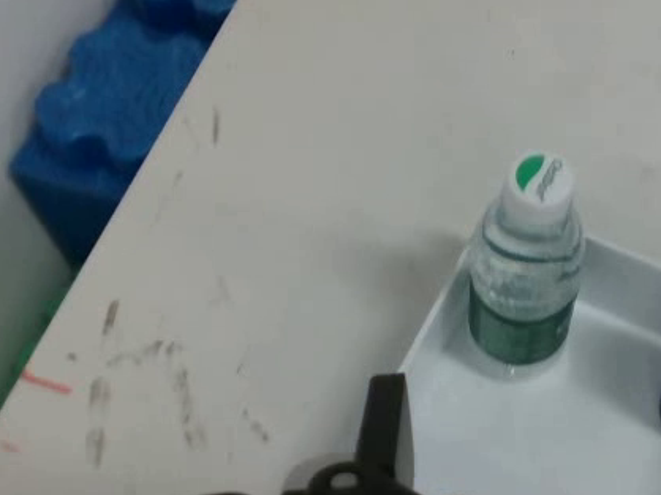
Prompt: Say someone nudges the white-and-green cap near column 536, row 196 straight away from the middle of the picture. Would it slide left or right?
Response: right

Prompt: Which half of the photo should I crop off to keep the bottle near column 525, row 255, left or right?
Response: left

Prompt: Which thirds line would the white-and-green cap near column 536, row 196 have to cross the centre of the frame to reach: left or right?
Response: left

